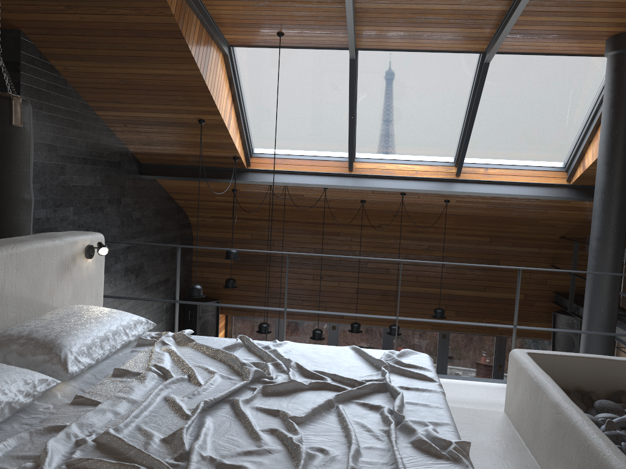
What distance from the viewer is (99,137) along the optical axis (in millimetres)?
5871

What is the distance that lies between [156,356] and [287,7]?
3.36 m

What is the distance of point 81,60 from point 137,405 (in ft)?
12.8

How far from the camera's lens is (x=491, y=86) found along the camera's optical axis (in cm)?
576

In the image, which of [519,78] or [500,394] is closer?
[500,394]

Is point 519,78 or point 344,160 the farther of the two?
point 344,160

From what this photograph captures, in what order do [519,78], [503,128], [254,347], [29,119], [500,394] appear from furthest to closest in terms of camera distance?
[503,128], [519,78], [500,394], [29,119], [254,347]

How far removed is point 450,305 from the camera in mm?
8894

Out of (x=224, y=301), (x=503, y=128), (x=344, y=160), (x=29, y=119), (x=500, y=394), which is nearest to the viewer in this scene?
(x=29, y=119)

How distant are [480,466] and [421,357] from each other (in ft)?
1.80

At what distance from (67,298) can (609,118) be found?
15.1 feet

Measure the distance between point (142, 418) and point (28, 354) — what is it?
2.05 ft

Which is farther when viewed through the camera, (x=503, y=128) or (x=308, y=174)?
(x=308, y=174)

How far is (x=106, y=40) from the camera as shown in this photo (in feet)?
14.8

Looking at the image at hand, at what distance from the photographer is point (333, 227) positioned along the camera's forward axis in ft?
28.7

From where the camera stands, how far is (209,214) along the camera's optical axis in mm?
8774

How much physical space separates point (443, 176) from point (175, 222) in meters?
4.13

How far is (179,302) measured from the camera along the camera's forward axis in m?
4.58

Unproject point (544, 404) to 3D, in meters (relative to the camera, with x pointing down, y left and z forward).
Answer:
(0.79, -1.07, 2.50)

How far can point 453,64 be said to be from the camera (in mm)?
5593

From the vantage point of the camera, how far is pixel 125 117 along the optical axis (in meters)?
5.81

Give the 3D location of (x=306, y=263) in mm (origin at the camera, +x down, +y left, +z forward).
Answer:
(506, 108, 9094)

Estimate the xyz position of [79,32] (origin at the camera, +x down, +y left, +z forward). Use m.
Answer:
(-1.65, 1.92, 4.45)
